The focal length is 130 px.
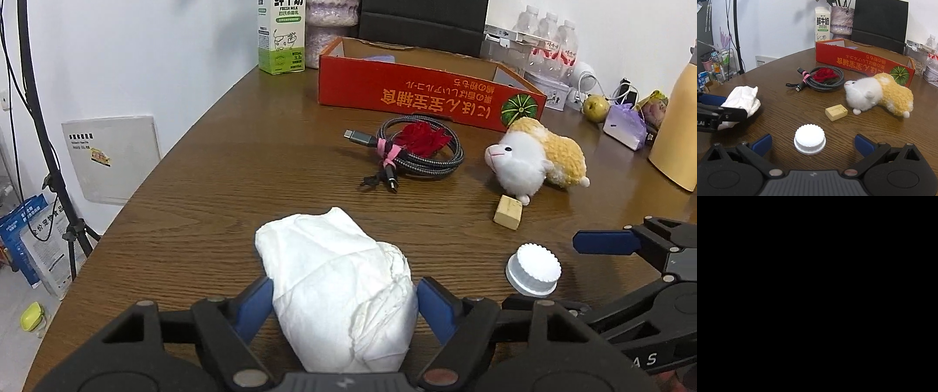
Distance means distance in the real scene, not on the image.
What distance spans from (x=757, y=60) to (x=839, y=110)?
1.23 m

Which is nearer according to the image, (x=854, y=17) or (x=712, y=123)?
(x=712, y=123)

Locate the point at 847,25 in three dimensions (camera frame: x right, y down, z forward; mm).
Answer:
(139, -340, 522)

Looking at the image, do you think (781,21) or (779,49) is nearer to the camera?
(781,21)

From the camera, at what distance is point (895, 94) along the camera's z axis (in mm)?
189

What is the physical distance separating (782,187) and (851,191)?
0.095 ft

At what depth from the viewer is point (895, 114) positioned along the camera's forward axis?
0.20 meters

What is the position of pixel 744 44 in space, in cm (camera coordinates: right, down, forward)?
(-81.6, -61.2, 117.9)

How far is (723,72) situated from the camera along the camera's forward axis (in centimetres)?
131.5

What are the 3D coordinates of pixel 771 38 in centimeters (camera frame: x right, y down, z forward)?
(-38.2, -50.5, 94.2)

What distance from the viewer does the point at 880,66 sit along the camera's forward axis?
31.3cm

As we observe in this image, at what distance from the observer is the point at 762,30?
3.102 feet

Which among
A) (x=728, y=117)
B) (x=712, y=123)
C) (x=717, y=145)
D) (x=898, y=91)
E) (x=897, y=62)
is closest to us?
(x=717, y=145)

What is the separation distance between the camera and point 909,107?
17.6 centimetres

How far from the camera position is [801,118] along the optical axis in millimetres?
196

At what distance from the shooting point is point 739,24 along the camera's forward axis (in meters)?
1.07

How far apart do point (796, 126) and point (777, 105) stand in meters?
0.07

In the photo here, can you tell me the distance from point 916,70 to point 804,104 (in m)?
0.53

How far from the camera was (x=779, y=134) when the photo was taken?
0.17m

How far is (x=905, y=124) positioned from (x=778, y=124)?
21.9 centimetres

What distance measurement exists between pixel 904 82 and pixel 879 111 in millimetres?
157

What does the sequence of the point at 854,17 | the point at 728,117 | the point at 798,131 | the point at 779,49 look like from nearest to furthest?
the point at 728,117 < the point at 798,131 < the point at 854,17 < the point at 779,49

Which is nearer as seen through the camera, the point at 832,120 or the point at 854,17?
the point at 832,120
